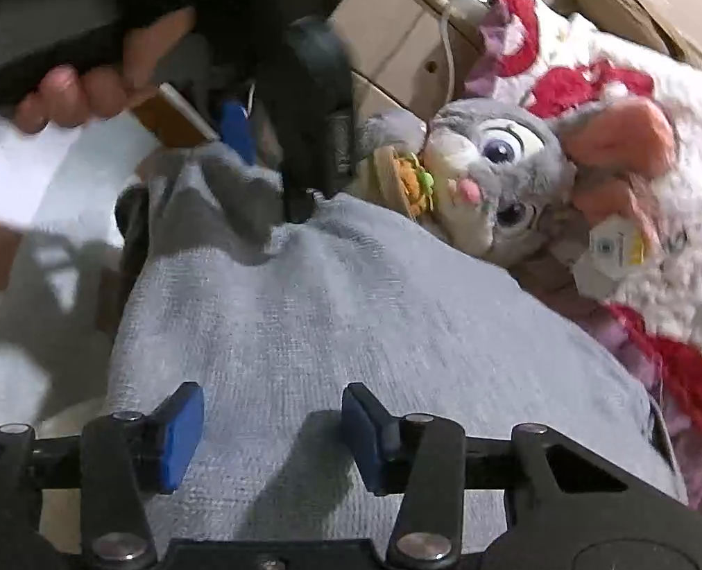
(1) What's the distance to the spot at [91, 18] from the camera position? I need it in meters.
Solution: 0.138m.
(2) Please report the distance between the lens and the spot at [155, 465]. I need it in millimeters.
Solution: 90mm.
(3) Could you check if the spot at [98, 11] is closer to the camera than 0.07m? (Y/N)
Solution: N.
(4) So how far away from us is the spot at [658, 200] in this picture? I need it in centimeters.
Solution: 48.7cm.
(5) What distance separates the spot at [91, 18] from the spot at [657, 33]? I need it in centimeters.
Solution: 94.3cm.
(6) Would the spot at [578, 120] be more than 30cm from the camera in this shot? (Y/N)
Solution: Y.
